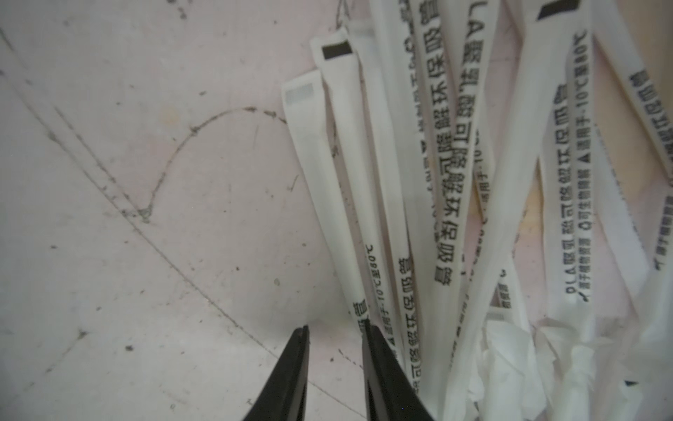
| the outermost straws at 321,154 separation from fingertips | 7 cm |
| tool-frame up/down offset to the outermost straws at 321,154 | up by 6 cm |
